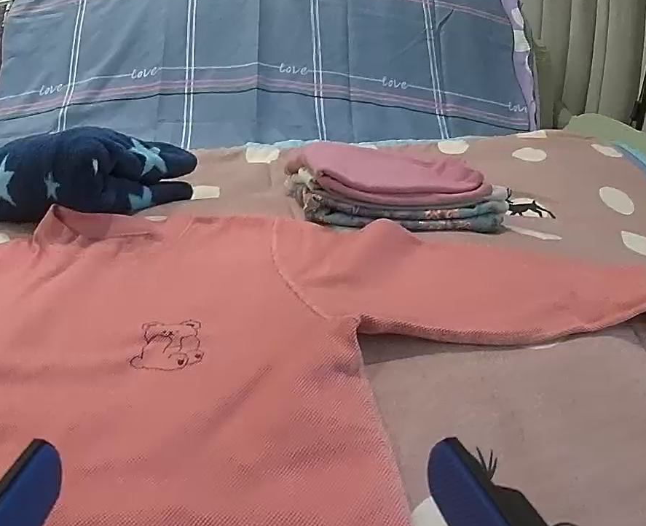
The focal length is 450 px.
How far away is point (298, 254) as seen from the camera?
377 mm

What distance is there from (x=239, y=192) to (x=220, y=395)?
51.3 centimetres

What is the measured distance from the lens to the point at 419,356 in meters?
0.285

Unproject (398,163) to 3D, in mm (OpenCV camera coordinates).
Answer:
(87, -112, 491)

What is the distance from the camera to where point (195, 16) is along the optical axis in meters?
0.958

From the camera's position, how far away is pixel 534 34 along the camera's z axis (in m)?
1.304

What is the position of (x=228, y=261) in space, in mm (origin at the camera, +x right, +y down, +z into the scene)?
(-78, -2, 367)

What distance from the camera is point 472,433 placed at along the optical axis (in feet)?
0.771

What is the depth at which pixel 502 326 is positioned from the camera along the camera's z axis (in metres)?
0.302

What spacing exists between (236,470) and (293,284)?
16.3 centimetres

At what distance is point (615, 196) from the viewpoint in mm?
632

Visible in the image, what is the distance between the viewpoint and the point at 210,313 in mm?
311

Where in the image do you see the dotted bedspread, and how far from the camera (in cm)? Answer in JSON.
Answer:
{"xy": [607, 405], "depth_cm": 24.1}

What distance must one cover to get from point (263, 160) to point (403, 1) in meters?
0.663

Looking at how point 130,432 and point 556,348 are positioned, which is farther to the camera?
point 556,348

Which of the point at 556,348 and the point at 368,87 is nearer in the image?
the point at 556,348

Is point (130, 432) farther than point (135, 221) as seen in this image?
No

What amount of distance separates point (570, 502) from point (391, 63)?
105.3cm
